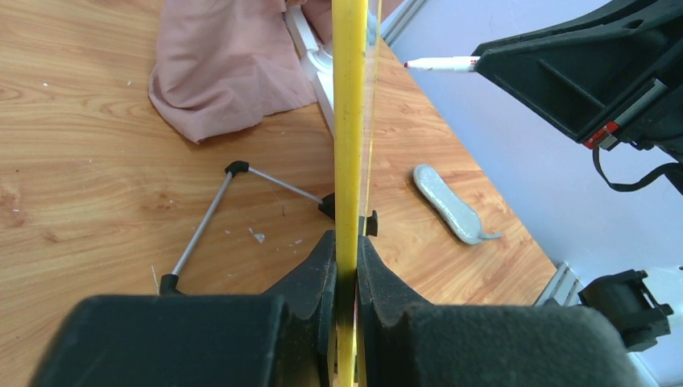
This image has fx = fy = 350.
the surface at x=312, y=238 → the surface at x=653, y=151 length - 69 cm
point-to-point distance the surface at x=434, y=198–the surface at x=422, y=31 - 60 cm
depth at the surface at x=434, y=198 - 53 cm
